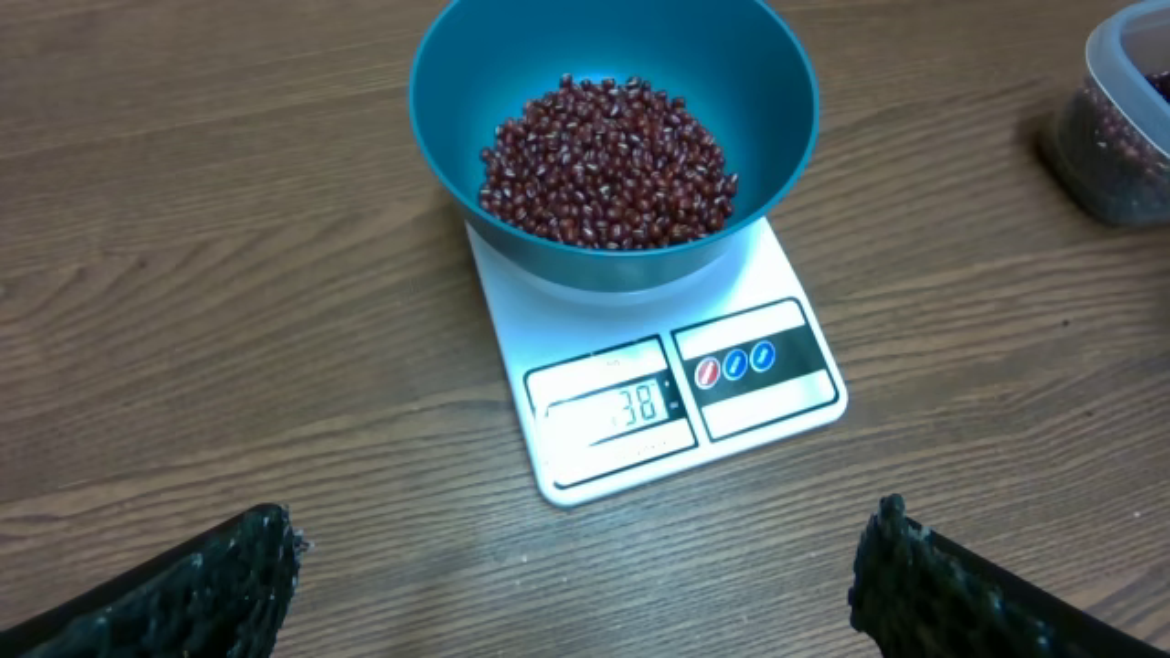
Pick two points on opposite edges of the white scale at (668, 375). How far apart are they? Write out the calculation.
Real size: about 15.1 cm
Edge pixels: (507, 371), (801, 288)
Size in pixels = sqrt((801 - 507)^2 + (371 - 288)^2) = 305 px
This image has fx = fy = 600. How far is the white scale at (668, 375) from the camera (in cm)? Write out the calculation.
Distance = focal length * real size / size in pixels = 600 * 15.1 / 305 = 29.7 cm
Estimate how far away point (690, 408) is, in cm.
27.5
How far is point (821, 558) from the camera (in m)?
0.265
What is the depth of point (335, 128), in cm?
36.1
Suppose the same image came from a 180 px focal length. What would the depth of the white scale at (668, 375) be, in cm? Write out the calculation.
Distance = focal length * real size / size in pixels = 180 * 15.1 / 305 = 8.9 cm
